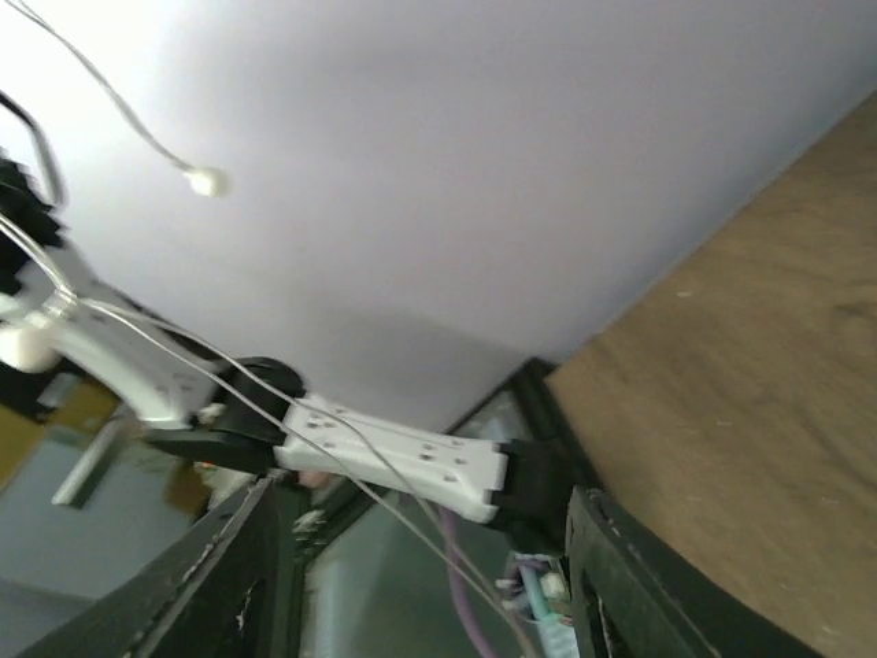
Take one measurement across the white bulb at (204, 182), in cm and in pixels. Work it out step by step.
Physical size ~ 4.4 cm
Edges: (189, 182), (229, 182)
Size in pixels = 229 - 189 = 40 px
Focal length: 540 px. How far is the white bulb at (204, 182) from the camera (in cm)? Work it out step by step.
Distance from the camera = focal length * physical size / size in pixels = 540 * 4.4 / 40 = 59.4 cm
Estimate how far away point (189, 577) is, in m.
0.062
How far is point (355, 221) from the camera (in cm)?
67.0
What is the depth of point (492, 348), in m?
0.796
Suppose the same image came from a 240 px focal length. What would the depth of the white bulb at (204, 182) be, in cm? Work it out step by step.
Distance from the camera = focal length * physical size / size in pixels = 240 * 4.4 / 40 = 26.4 cm
